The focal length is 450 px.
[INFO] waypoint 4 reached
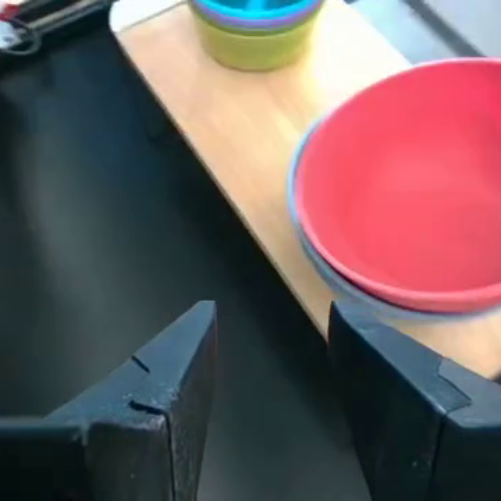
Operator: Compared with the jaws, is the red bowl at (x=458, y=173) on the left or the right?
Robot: Right.
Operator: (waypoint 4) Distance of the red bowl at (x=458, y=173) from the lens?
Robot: 27.7 centimetres.
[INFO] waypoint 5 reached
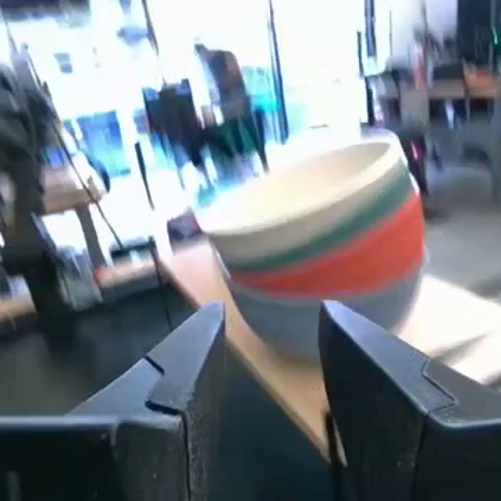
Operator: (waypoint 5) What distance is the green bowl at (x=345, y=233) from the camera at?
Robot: 26.1 centimetres.
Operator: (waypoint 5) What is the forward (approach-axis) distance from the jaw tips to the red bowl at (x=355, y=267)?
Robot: 15.4 centimetres.
